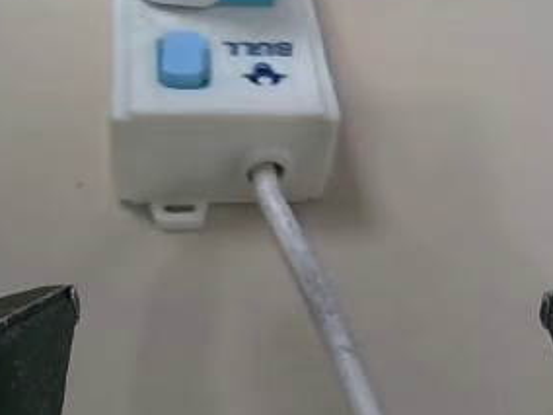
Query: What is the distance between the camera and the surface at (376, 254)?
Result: about 20.4 centimeters
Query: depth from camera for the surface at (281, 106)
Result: about 18.4 centimeters
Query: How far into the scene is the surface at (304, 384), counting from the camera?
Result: about 17.5 centimeters
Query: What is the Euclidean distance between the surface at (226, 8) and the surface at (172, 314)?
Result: about 8.2 centimeters
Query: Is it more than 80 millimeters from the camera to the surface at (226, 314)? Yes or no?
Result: yes
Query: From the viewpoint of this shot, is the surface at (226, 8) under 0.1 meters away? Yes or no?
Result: no
